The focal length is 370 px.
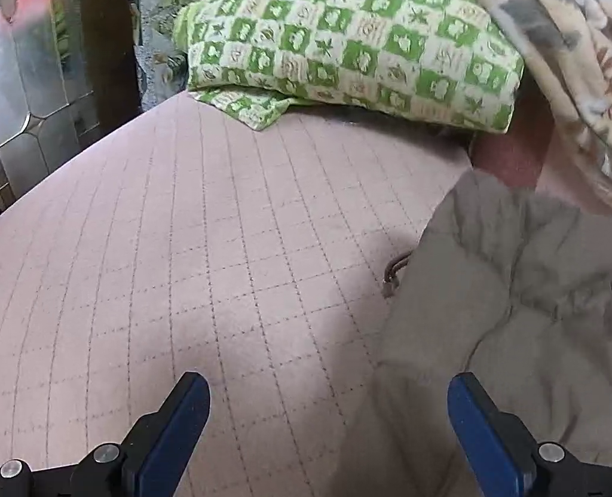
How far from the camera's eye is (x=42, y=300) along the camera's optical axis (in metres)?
0.268

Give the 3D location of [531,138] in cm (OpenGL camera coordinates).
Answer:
(30.2, 15.7, -41.7)

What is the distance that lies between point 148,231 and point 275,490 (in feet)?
0.872

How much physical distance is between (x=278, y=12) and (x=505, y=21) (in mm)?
292

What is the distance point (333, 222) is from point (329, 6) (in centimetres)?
28.3

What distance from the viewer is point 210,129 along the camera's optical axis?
19.26 inches

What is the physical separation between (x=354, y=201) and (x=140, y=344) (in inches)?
9.99

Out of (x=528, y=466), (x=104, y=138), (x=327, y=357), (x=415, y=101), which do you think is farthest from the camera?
(x=104, y=138)

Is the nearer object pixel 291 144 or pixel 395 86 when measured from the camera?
pixel 395 86

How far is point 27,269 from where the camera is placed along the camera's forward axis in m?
0.295

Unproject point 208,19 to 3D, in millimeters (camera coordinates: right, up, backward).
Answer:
(-158, 364, -485)

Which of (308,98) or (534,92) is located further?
(308,98)

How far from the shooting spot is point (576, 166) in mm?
384

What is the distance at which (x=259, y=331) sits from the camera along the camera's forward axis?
0.264 metres

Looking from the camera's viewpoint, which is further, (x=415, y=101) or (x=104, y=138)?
(x=104, y=138)

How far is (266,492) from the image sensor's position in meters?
0.177

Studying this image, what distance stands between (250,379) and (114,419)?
100 mm

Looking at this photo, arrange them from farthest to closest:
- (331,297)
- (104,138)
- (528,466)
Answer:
(104,138)
(331,297)
(528,466)

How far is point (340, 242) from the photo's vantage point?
0.341 metres

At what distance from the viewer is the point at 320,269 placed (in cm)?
31.4

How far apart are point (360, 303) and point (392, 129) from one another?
313 mm

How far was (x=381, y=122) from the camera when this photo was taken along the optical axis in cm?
51.0

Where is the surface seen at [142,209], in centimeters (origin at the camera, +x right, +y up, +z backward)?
(-17.7, 4.4, -36.9)
